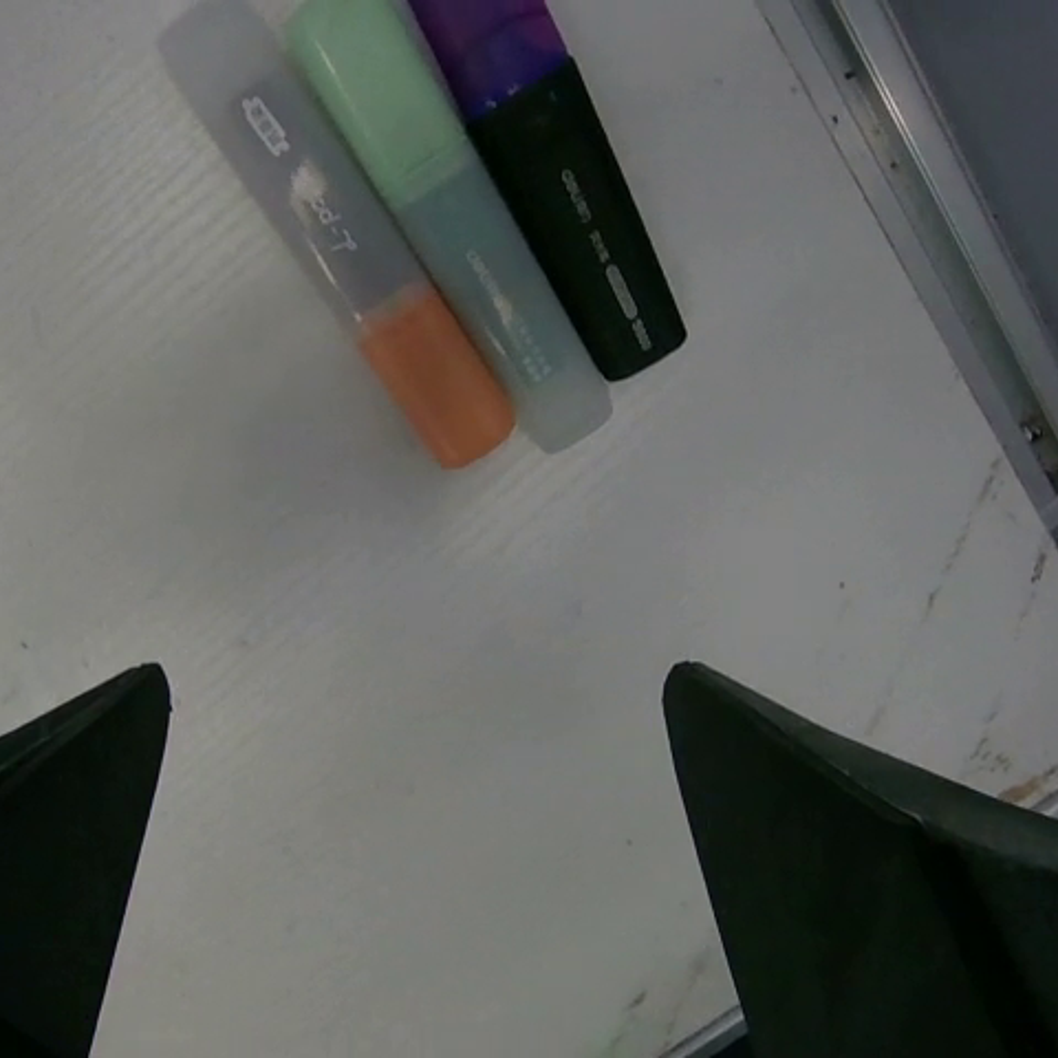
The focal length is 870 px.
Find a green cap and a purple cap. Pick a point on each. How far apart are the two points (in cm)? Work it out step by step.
Green cap: at (358, 56), depth ≈ 18.4 cm
Purple cap: at (497, 45), depth ≈ 18.7 cm
Difference across the image ≈ 3.0 cm
Depth difference = 18.7 - 18.4 = 0.3 cm
Total distance = sqrt(difference across the image^2 + depth difference^2) = sqrt(3.0^2 + 0.3^2) = 3.0 cm
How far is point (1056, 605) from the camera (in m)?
0.276
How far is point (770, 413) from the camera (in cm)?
24.1
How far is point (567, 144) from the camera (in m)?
0.196
